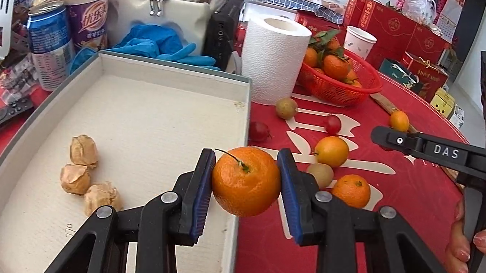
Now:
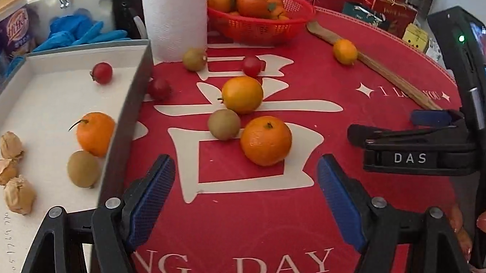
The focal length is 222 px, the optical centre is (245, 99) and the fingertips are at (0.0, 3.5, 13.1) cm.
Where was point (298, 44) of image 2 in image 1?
[364, 109]
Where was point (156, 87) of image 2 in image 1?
[257, 129]
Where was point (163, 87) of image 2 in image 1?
[263, 130]
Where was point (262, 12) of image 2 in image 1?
[342, 75]
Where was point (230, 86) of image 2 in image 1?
[327, 143]
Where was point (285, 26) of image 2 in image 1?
[361, 94]
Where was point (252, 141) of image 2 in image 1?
[347, 194]
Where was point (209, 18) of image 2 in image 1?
[300, 71]
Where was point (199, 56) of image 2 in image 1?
[293, 107]
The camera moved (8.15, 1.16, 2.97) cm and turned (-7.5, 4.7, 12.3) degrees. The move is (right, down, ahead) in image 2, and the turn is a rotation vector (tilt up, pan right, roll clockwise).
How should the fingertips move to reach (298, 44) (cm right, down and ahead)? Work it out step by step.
In image 1: (364, 109)
Lens distortion: too large to triangulate
Depth by eye ≈ 31.1 cm
Right of the camera ≈ 7.9 cm
Down from the camera ≈ -8.0 cm
Offset = (right, down, depth) − fingertips = (7.9, -8.0, 31.1) − (0.0, 3.5, 13.1) = (7.9, -11.5, 18.0) cm
Between the fingers? no
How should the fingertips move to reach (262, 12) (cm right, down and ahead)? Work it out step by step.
In image 1: (342, 75)
Lens distortion: too large to triangulate
Depth by eye ≈ 27.0 cm
Right of the camera ≈ 2.3 cm
Down from the camera ≈ -11.2 cm
Offset = (right, down, depth) − fingertips = (2.3, -11.2, 27.0) − (0.0, 3.5, 13.1) = (2.3, -14.7, 13.9) cm
Between the fingers? no
